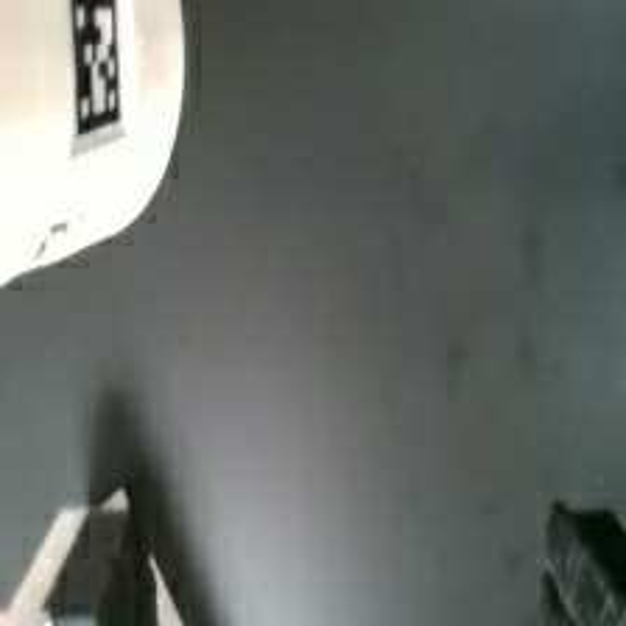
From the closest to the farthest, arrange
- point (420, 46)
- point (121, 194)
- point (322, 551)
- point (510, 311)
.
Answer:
point (121, 194) < point (420, 46) < point (510, 311) < point (322, 551)

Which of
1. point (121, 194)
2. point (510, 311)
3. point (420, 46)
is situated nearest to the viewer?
point (121, 194)

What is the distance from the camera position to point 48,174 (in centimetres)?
10.3

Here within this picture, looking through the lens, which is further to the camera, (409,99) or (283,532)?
(283,532)

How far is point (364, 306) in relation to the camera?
18.7cm

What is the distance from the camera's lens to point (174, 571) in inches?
8.30

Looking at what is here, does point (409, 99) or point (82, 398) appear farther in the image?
point (82, 398)

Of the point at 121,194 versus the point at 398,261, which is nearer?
the point at 121,194

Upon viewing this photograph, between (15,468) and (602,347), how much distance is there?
10.30 inches

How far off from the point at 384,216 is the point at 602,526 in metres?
0.11

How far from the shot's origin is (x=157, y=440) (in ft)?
0.65

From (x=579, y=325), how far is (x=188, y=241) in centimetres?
16.7

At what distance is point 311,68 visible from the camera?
0.17 m

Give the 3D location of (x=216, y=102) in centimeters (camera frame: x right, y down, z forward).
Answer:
(-3.9, -4.5, 17.1)

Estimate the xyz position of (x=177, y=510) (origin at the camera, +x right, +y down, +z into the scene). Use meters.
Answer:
(-0.065, 0.053, 0.205)

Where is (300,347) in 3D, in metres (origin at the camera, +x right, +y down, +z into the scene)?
(-0.007, 0.010, 0.190)

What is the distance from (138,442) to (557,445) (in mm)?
189

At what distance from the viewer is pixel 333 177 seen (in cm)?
17.7

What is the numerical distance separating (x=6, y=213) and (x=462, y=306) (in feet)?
0.52

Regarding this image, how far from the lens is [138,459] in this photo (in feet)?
0.66

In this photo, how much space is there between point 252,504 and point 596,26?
0.18 m

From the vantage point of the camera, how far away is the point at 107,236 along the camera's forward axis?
0.17 m

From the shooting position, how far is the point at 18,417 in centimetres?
19.5
